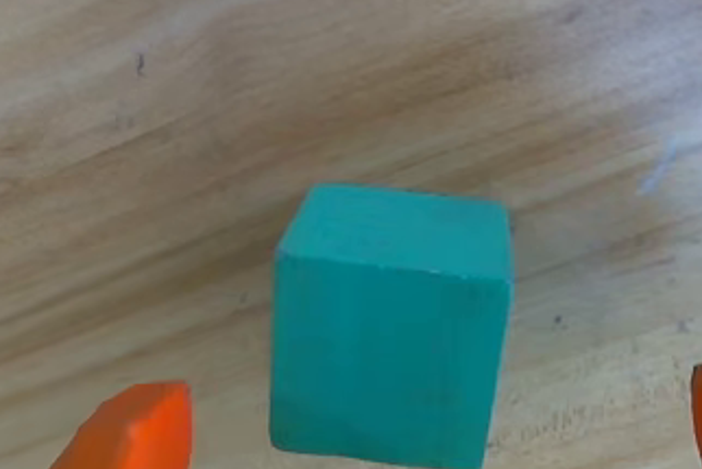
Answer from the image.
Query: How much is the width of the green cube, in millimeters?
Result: 40 mm
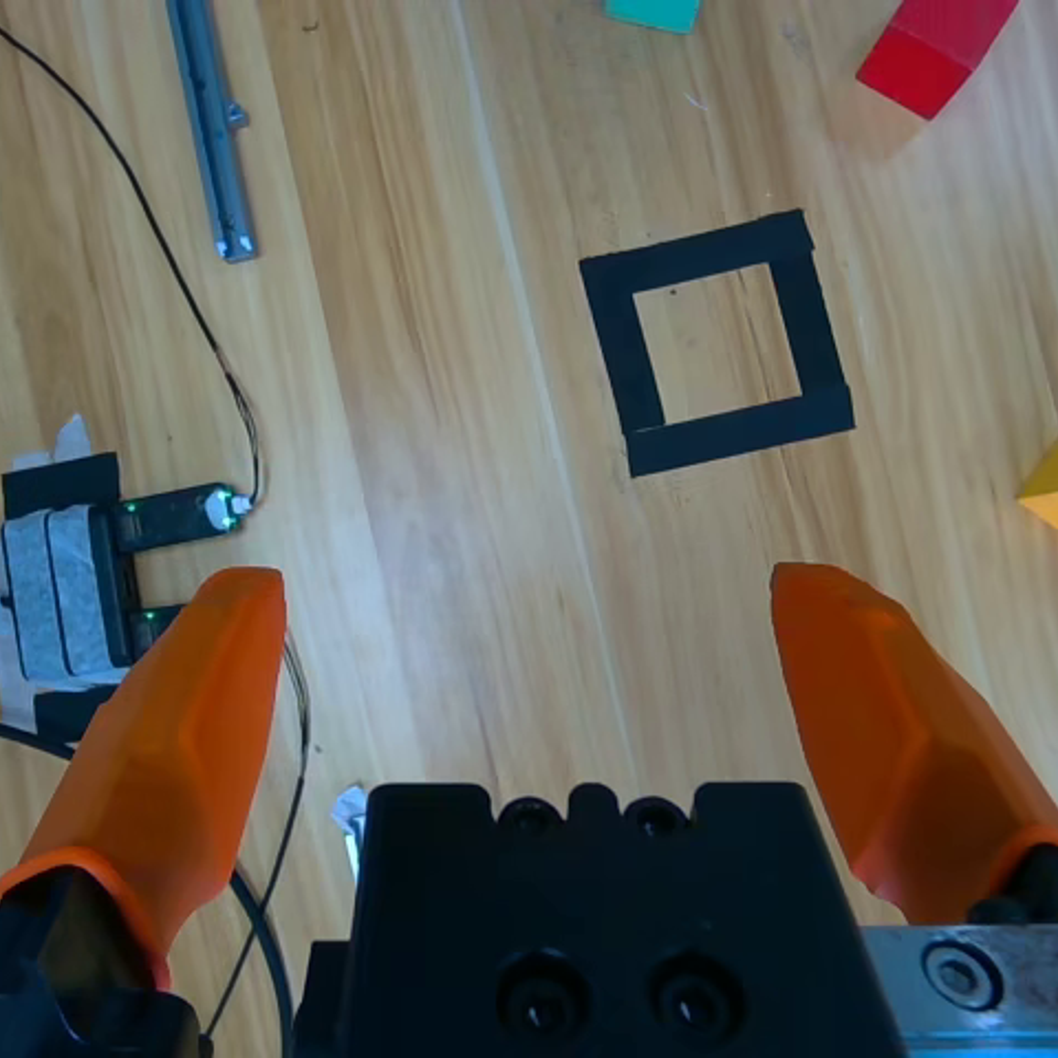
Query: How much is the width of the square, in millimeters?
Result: 101 mm
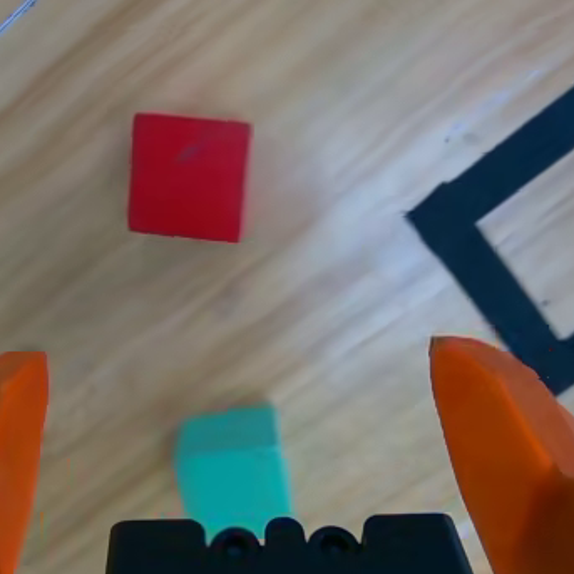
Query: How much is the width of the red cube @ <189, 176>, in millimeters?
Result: 39 mm
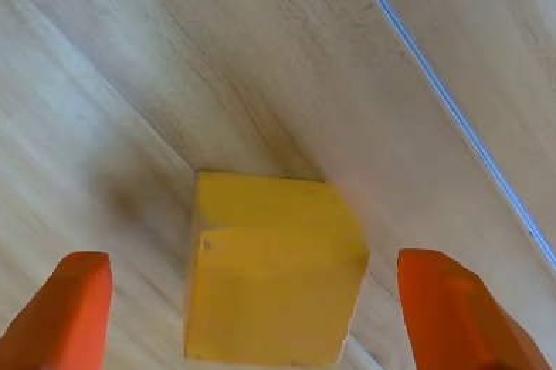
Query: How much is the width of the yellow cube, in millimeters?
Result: 41 mm
